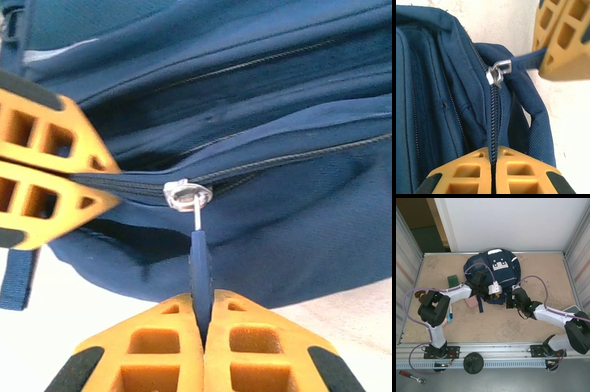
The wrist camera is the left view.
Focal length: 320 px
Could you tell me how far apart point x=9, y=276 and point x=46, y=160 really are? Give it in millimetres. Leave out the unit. 161
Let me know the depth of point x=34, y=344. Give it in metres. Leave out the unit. 0.200
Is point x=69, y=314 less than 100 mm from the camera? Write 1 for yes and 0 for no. 0
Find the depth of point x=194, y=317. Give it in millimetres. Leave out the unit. 77
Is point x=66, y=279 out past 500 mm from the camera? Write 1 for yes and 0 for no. 0
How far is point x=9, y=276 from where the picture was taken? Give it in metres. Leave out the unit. 0.217
